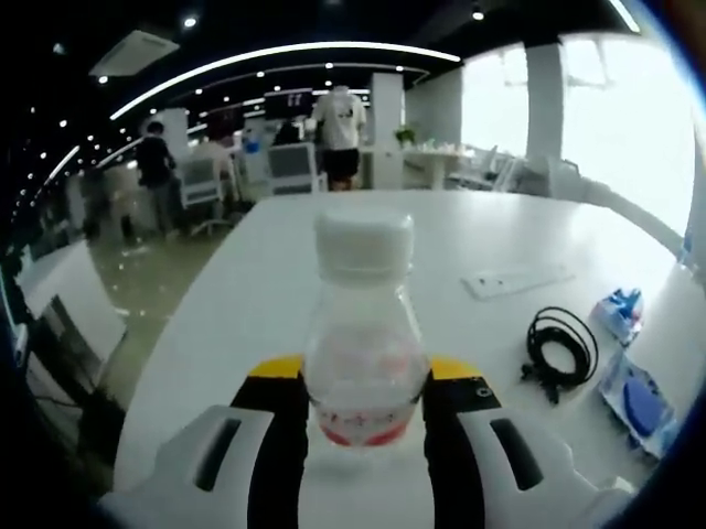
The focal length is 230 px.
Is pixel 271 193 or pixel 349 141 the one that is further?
pixel 349 141

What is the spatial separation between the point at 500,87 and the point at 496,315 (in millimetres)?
3863

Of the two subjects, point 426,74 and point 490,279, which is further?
point 426,74

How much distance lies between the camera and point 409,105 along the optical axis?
5.191 metres

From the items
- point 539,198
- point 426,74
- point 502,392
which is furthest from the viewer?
point 426,74

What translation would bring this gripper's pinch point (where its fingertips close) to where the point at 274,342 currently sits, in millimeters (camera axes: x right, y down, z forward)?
(-94, 41, 108)

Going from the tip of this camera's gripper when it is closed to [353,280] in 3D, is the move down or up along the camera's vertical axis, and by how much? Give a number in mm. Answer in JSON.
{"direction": "up", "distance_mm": 44}

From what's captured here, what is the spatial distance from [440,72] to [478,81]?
1.445 metres

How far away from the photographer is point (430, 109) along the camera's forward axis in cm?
448.1

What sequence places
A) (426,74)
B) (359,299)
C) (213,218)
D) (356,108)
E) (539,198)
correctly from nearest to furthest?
(359,299), (539,198), (356,108), (213,218), (426,74)

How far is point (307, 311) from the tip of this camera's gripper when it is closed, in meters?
0.167

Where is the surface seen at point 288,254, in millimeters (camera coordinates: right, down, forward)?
(-132, -9, 406)

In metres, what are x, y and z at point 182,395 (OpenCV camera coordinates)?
(-0.181, 0.138, 0.153)

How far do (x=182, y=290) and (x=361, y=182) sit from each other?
2.410 metres

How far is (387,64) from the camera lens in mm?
3763

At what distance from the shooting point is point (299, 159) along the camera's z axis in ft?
5.766

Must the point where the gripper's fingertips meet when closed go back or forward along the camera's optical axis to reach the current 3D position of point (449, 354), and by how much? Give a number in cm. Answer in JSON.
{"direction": "forward", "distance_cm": 9.2}

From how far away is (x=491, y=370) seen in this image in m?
0.191

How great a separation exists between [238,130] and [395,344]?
3377 mm

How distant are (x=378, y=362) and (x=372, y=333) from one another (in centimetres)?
1.1

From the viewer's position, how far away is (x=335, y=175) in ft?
7.626

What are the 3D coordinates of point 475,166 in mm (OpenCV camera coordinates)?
(1395, -1127, 2471)

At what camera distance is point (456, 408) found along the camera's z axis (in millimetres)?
62

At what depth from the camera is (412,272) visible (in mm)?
349

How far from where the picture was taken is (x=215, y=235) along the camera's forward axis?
249.3 cm

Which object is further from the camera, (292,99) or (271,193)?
(292,99)

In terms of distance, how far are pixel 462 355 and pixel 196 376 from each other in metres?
0.282
